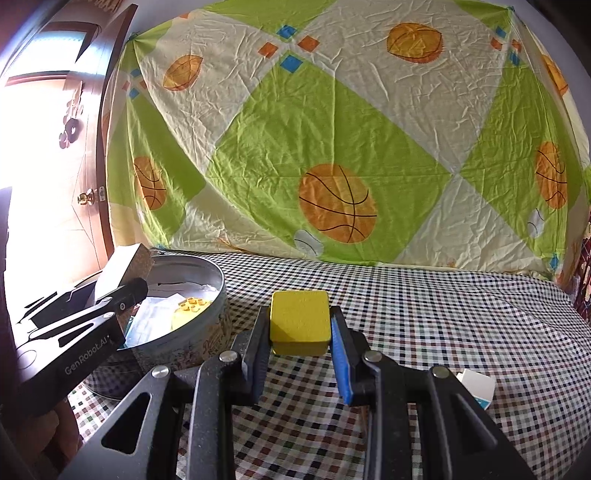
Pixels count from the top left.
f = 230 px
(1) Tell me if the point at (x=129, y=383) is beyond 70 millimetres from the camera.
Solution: yes
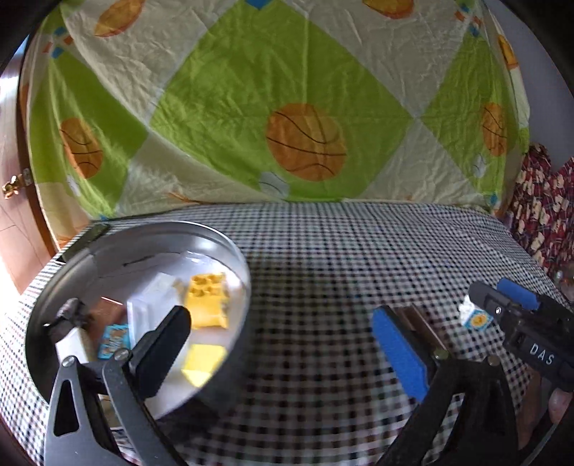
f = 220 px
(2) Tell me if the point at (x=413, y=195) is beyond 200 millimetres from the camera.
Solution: yes
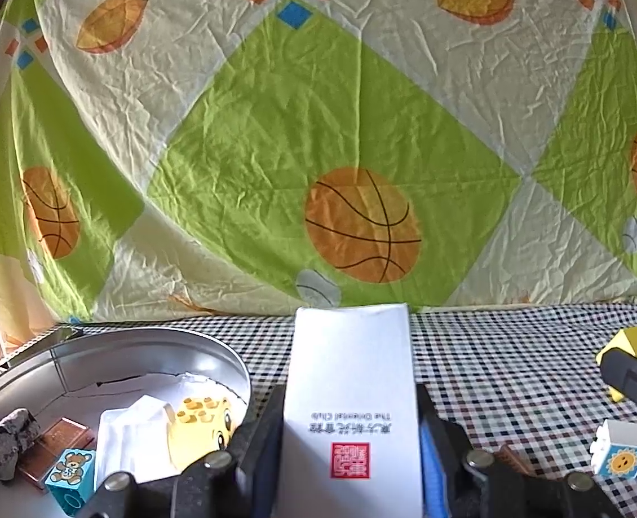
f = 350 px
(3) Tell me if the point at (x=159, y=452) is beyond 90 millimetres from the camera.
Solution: yes
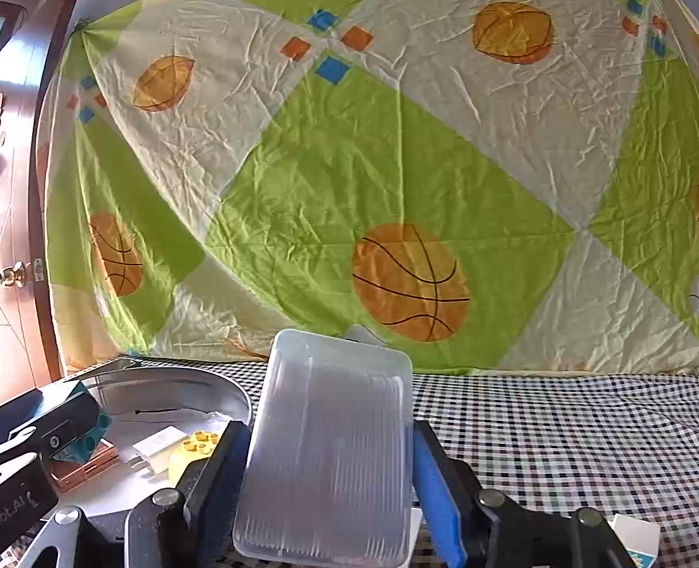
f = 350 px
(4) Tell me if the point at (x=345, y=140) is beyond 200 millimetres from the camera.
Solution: yes
